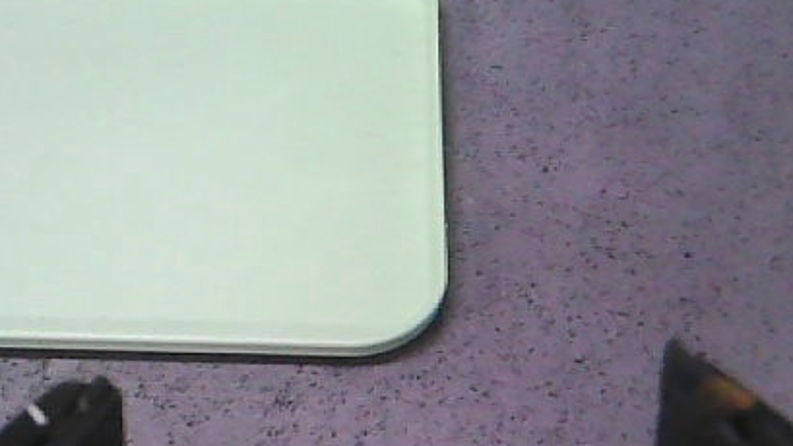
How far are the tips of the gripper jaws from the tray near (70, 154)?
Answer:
32.9 centimeters.
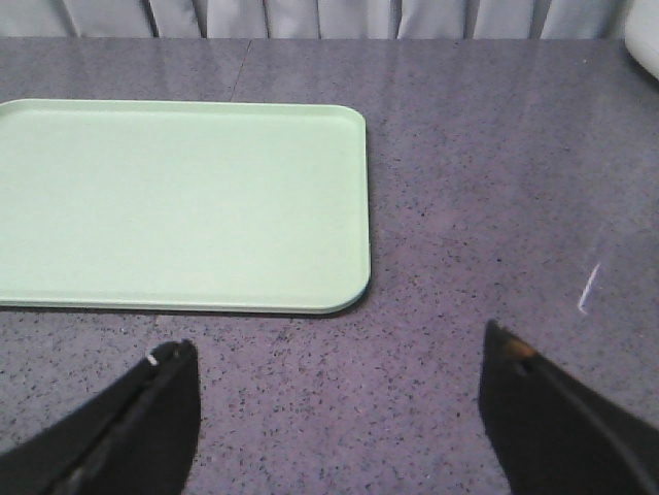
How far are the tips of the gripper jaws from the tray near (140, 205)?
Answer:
33.7 centimeters.
